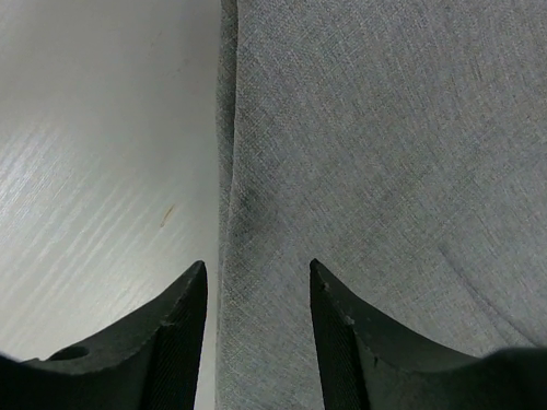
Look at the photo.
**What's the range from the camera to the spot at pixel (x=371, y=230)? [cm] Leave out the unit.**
20.2

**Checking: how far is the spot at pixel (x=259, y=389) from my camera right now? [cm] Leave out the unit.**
18.6

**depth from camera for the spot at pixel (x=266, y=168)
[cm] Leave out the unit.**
15.7

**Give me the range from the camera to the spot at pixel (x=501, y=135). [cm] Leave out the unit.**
20.7

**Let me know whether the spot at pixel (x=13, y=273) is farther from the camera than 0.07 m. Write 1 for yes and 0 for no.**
1

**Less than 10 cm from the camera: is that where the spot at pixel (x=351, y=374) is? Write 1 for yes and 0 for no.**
1

